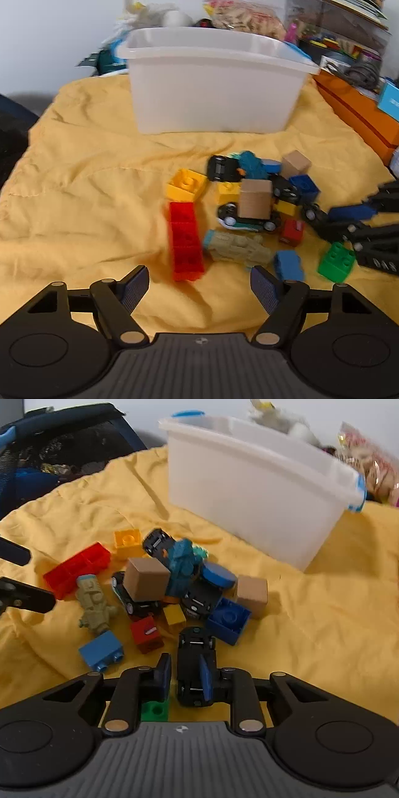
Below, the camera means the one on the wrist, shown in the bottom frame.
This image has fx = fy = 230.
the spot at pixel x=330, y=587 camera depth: 27 centimeters.
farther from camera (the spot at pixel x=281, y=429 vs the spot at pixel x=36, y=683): The spot at pixel x=281, y=429.
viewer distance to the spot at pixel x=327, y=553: 32 centimeters.
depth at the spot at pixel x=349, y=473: 25 centimeters.
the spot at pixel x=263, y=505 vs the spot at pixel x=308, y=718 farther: The spot at pixel x=263, y=505.
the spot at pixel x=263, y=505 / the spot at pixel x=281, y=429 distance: 48 centimeters.
